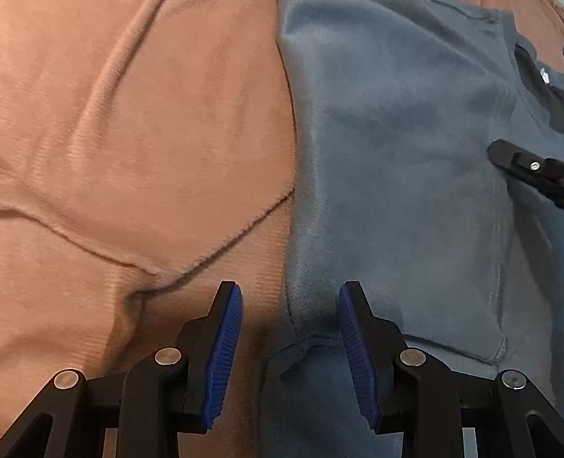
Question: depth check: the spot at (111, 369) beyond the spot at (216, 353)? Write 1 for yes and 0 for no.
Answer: 1

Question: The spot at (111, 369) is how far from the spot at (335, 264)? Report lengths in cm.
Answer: 9.3 centimetres

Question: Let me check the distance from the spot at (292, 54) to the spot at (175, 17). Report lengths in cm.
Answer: 6.3 centimetres

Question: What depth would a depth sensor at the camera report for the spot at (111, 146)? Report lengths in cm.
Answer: 12.0 centimetres

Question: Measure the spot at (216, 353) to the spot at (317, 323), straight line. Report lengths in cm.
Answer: 5.8 centimetres

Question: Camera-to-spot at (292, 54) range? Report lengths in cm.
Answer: 15.4 centimetres

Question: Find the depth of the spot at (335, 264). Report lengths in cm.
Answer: 13.6 centimetres

